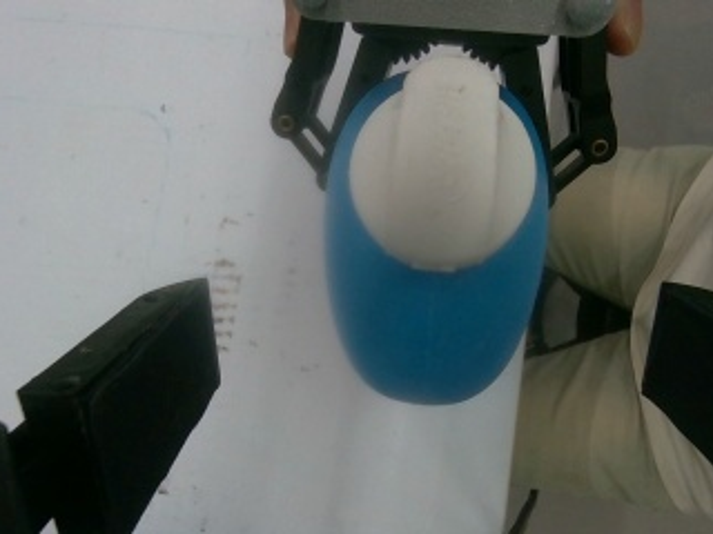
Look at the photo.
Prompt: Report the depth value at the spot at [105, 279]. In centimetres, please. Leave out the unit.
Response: 39.9

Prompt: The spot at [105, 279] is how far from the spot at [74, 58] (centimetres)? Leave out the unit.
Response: 19.5

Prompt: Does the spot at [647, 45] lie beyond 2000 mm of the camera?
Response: no

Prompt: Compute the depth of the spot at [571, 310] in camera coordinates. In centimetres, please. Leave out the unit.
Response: 90.8

